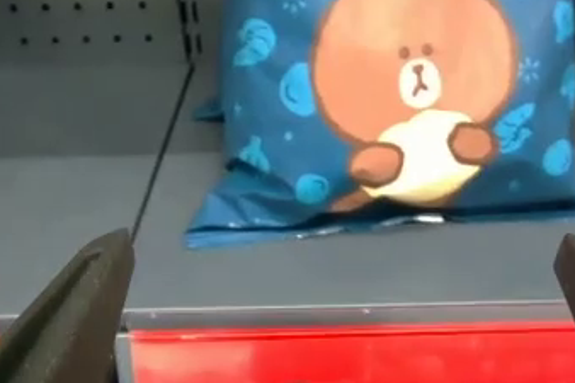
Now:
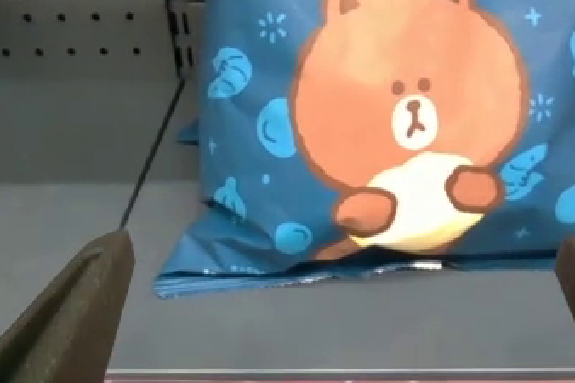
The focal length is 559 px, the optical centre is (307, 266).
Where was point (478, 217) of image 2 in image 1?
[476, 168]
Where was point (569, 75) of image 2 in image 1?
[552, 42]
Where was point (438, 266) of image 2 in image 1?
[439, 219]
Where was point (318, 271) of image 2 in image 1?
[332, 224]
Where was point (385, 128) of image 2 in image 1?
[393, 88]
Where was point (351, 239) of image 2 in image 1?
[363, 190]
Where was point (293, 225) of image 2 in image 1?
[312, 176]
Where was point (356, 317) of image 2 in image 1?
[368, 261]
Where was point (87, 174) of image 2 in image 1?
[111, 147]
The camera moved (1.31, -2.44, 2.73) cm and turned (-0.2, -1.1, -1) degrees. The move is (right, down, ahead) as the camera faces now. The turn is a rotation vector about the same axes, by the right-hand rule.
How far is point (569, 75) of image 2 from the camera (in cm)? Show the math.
Same point in image 1: (552, 42)
Lens distortion: small
Without the rotation = (552, 42) rotated by (0.2, 1.1, 1) degrees = (569, 42)
Shift in y = 42 - 75 = -33 px
Pixels from centre = 42 - 266 = -224 px
Depth = (focal length · move down - pixels from centre · move ahead) / shift = (559 · (-2.44) - (-224) · 2.73) / (-33) = (-1363.96 - (-611.52)) / (-33) = -752.44 / (-33) = 22.8 cm
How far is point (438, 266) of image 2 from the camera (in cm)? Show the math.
Same point in image 1: (439, 219)
Lens distortion: small
Without the rotation = (439, 219) rotated by (0.2, 1.1, 1) degrees = (451, 219)
Shift in y = 219 - 266 = -47 px
Pixels from centre = 219 - 266 = -47 px
Depth = (focal length · move down - pixels from centre · move ahead) / shift = (559 · (-2.44) - (-47) · 2.73) / (-47) = (-1363.96 - (-128.31)) / (-47) = -1235.65 / (-47) = 26.3 cm
